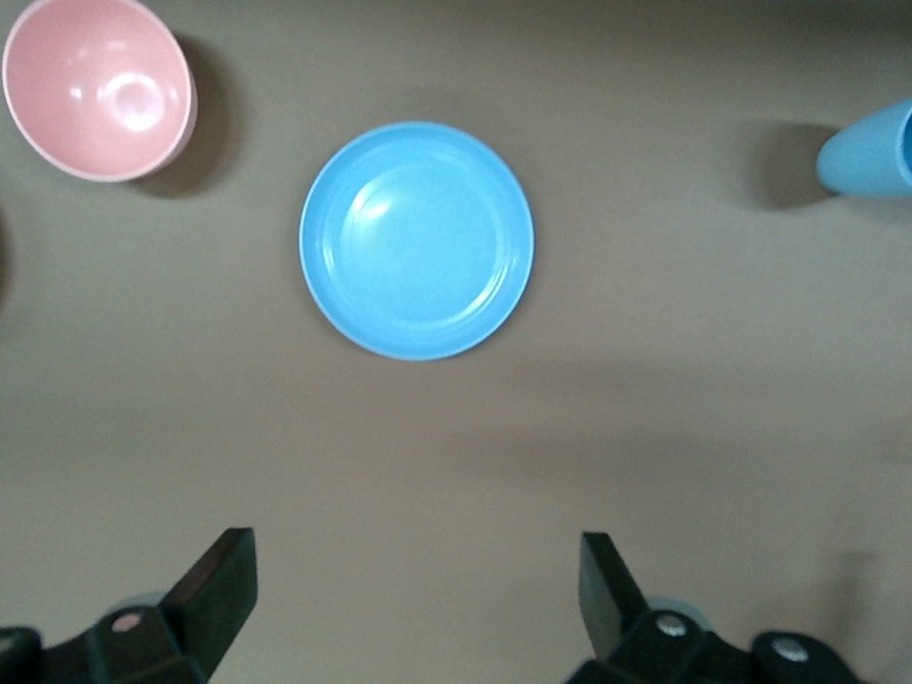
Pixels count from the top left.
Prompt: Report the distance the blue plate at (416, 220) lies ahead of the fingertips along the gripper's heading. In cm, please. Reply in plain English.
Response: The forward offset of the blue plate at (416, 220) from the gripper's fingertips along the gripper's pointing direction is 33.7 centimetres.

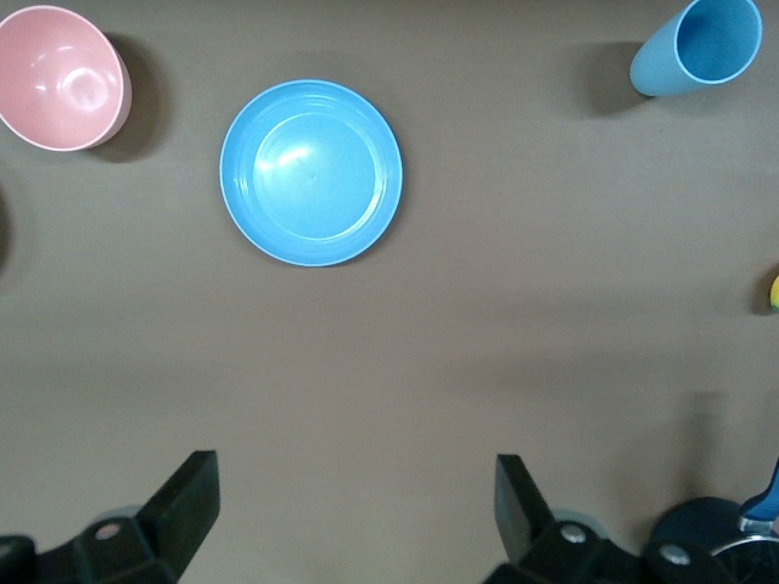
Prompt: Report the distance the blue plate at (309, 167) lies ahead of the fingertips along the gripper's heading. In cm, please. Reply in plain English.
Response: The forward offset of the blue plate at (309, 167) from the gripper's fingertips along the gripper's pointing direction is 38.5 centimetres.

